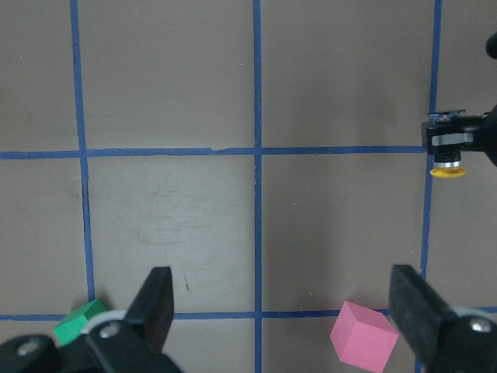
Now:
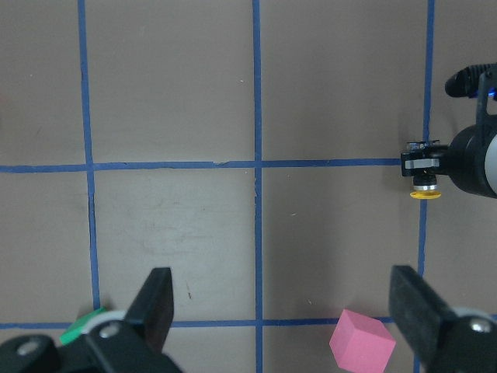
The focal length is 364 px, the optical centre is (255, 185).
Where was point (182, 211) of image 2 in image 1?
[179, 200]
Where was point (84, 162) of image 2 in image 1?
[77, 148]
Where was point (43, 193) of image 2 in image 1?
[35, 181]
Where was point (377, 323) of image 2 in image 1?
[378, 316]
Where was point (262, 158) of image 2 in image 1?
[262, 145]
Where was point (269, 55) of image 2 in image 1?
[270, 37]
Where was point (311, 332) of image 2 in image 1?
[311, 325]
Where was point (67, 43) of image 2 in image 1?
[58, 24]
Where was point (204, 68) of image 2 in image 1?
[202, 51]
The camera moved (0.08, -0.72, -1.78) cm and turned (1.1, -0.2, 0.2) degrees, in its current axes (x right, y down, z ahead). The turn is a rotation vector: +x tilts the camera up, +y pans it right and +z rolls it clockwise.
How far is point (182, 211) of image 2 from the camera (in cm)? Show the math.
In image 1: (179, 200)
Lens distortion: small
With the camera's turn undone = (179, 200) rotated by (-1.1, 0.2, -0.2) degrees = (180, 207)
Disparity in y = 207 − 211 = -4 px, too small to triangulate
Depth ≈ 52.2 cm
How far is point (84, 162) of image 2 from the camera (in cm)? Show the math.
In image 1: (77, 148)
Lens distortion: small
With the camera's turn undone = (77, 148) rotated by (-1.1, 0.2, -0.2) degrees = (79, 156)
Disparity in y = 156 − 162 = -6 px, too small to triangulate
Depth ≈ 51.3 cm
